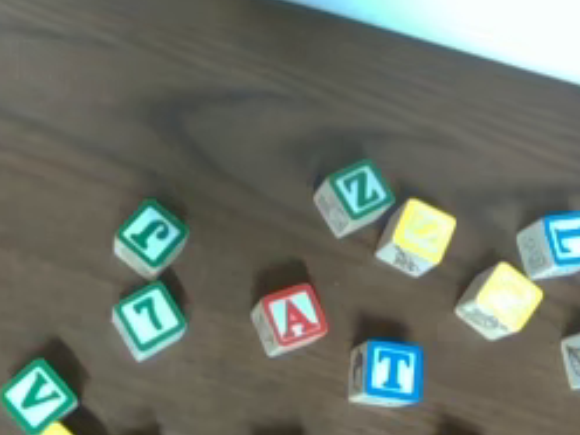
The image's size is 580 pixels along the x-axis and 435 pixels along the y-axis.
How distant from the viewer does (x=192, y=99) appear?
47.6 centimetres

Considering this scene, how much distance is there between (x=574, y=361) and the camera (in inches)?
18.32

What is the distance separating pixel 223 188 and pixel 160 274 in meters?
0.067

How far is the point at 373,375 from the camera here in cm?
41.2

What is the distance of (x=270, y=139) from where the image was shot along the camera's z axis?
1.570 feet

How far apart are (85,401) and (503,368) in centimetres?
24.4

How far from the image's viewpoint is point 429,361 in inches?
17.87

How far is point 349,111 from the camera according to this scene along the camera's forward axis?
0.498 metres

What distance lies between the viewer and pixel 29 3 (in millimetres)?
472

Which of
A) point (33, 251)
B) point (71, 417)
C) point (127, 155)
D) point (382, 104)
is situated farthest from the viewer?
point (382, 104)

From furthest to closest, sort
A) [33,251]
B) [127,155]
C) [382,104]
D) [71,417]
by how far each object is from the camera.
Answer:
1. [382,104]
2. [127,155]
3. [33,251]
4. [71,417]

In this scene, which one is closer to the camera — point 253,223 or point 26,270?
point 26,270

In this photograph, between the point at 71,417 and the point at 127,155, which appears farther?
the point at 127,155

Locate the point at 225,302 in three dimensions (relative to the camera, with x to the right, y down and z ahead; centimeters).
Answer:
(-3.8, 4.9, 43.7)

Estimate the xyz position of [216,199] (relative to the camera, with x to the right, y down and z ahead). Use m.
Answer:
(-0.045, -0.010, 0.457)

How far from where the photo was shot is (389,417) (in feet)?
1.434

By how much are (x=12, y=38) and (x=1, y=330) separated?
18.4 centimetres

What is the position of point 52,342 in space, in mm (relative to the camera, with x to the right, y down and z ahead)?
(-132, 69, 405)

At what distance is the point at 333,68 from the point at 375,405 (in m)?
0.213

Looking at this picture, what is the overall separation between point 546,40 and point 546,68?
27mm

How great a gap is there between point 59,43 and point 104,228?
12.4 cm

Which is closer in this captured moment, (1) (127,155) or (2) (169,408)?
(2) (169,408)

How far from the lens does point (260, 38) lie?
50.1 centimetres
